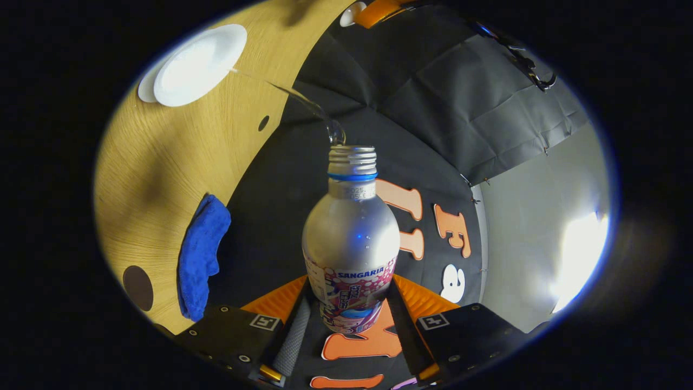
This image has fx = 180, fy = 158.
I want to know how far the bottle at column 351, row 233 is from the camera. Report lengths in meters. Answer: About 0.083 m from the camera.
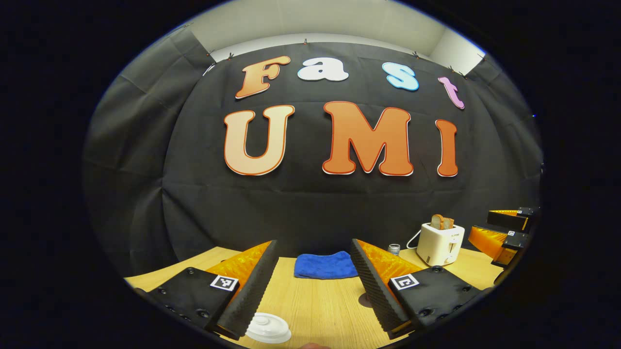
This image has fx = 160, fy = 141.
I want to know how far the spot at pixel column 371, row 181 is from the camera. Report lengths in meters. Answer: About 0.531 m from the camera.
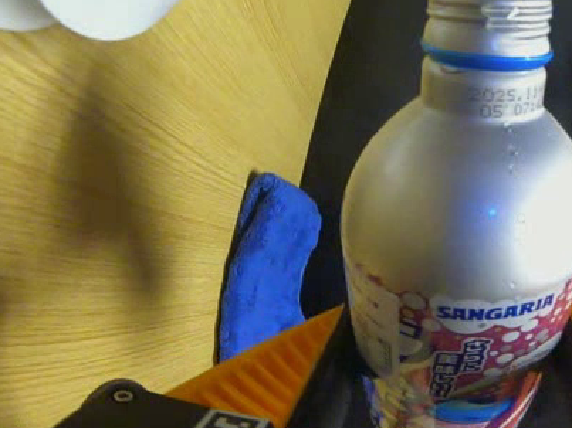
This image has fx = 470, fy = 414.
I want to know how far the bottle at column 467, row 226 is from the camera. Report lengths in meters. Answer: About 0.079 m from the camera.
